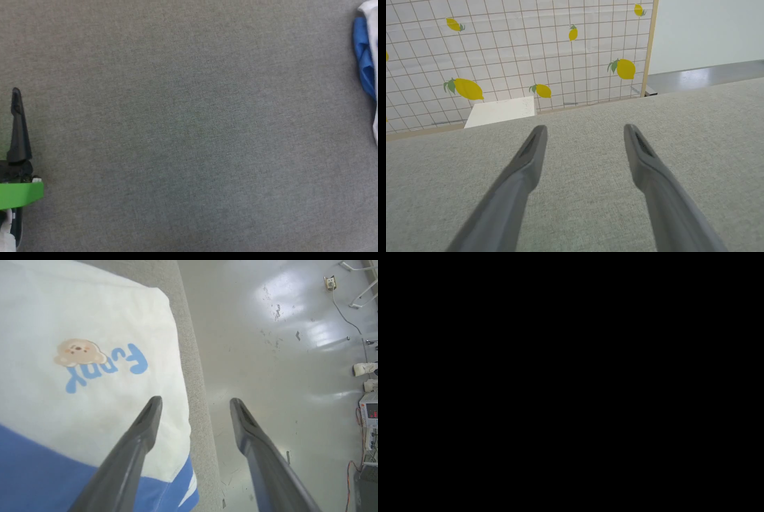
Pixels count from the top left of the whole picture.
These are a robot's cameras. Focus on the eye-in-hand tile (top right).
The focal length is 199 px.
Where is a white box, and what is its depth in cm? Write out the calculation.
Location: (500, 112)
Endpoints: (469, 116), (534, 104)
Apparent size = sqrt((534 - 469)**2 + (116 - 104)**2) = 66 px
Physical size ~ 22.9 cm
Distance = focal length * physical size / apparent size = 199 * 22.9 / 66 = 69.0 cm
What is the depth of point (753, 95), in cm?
28.6
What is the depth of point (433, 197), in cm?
16.8
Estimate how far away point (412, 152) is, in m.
0.231
